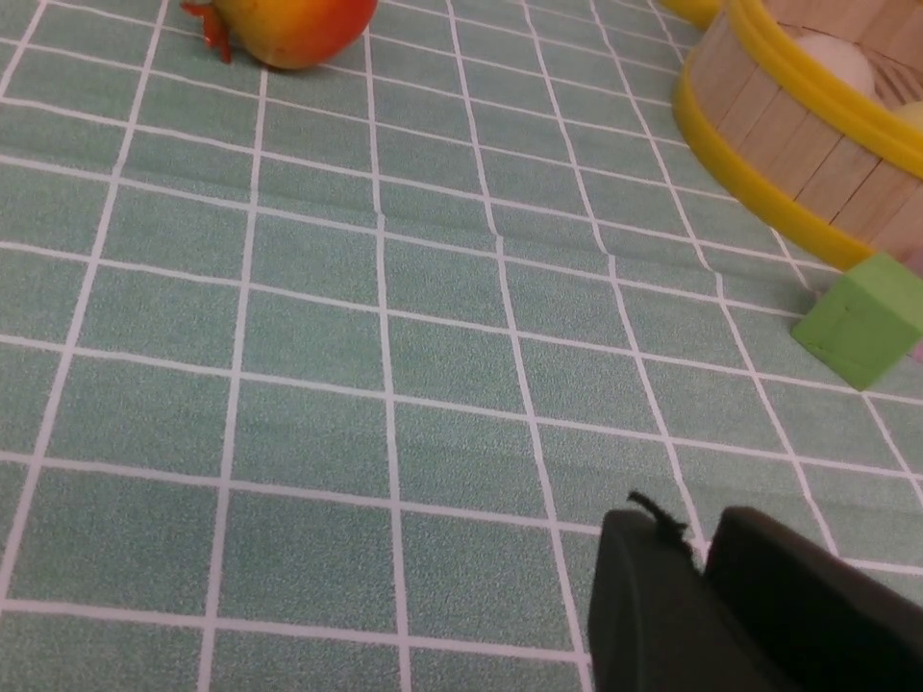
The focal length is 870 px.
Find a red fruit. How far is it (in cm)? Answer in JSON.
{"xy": [295, 30], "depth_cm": 35.2}
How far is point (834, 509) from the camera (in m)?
0.288
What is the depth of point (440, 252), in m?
0.326
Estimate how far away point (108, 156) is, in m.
0.312
